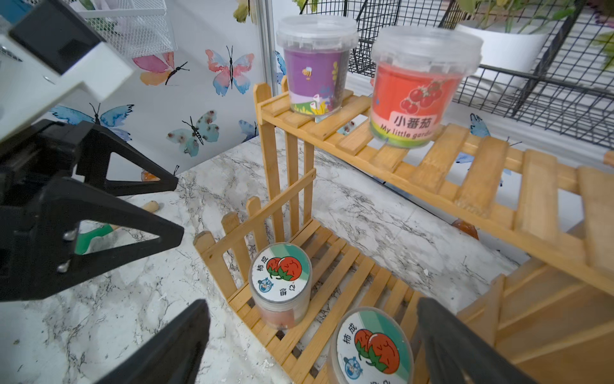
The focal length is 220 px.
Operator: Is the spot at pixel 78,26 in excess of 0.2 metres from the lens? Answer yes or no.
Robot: no
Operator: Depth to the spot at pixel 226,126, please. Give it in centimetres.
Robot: 68.8
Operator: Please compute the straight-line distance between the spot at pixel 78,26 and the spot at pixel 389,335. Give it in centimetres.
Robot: 33.7
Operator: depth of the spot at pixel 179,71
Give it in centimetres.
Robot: 53.0
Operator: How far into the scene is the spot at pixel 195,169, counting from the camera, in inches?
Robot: 22.9
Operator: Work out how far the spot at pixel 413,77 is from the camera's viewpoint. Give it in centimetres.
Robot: 13.6
